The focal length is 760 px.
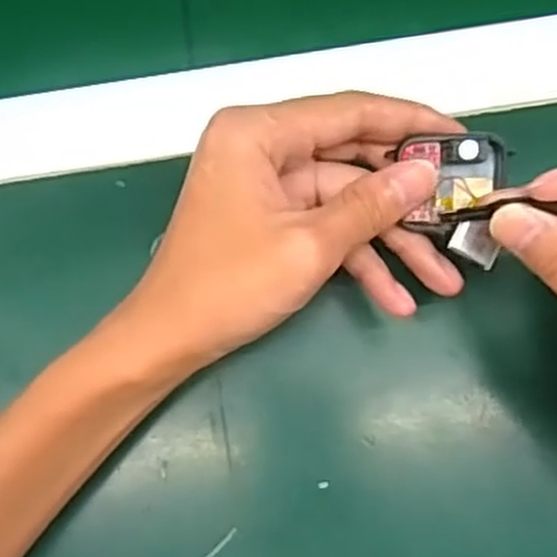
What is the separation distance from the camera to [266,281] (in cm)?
27.0

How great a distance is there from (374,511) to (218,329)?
0.374ft

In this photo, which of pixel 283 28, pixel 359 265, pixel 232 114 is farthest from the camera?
pixel 283 28

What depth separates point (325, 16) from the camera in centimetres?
38.6

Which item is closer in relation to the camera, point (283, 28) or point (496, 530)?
point (496, 530)

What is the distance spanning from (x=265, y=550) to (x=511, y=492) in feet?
0.355

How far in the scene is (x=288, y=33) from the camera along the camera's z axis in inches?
15.01

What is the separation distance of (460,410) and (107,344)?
15.6 centimetres

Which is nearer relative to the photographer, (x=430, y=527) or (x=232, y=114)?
(x=232, y=114)

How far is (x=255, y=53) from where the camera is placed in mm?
377

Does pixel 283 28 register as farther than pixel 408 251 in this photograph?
Yes

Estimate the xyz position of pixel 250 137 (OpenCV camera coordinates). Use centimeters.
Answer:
(-1.1, -5.0, 27.7)

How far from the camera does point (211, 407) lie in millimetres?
330

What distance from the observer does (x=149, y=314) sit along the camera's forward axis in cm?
28.2

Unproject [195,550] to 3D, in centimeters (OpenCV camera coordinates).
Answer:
(-3.6, 11.9, 31.7)

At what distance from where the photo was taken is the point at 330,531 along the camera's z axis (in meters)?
0.321

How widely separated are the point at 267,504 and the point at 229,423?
3.9 cm

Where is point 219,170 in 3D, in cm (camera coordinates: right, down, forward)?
(-2.2, -3.8, 27.9)

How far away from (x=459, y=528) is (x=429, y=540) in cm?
1.4

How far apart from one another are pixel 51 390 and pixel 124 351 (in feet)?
0.101

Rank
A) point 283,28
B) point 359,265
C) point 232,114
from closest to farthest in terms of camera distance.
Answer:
point 232,114, point 359,265, point 283,28

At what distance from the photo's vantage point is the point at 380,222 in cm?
29.7

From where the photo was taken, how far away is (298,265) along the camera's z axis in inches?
10.63
